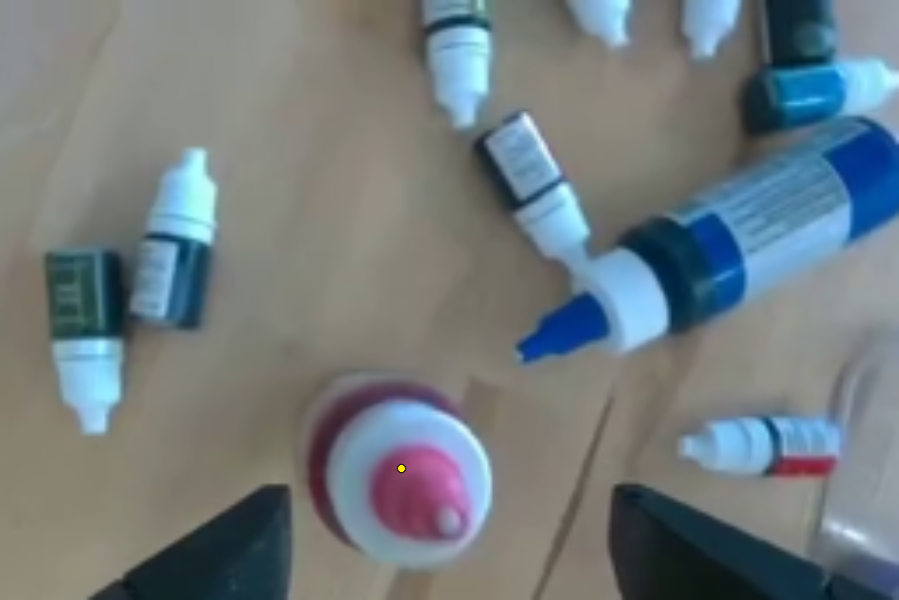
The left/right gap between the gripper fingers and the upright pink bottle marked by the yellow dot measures 0.4 inches left.
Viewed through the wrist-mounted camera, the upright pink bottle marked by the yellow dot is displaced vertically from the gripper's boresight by 0.2 inches up.
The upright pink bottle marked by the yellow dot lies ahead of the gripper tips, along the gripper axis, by 0.3 inches.
